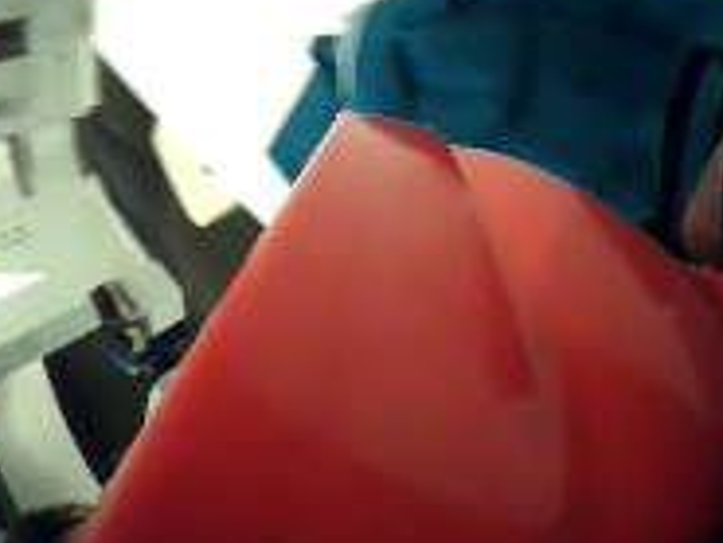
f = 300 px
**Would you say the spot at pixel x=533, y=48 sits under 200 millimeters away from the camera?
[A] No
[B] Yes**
B

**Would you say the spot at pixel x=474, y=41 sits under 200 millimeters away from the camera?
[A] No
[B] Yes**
B

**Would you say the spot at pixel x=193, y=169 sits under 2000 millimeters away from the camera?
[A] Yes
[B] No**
A

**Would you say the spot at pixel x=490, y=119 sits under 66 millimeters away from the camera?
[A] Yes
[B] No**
B

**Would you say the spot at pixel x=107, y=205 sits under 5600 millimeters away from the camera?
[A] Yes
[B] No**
A

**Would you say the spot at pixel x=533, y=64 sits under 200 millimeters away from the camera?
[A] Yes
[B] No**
A

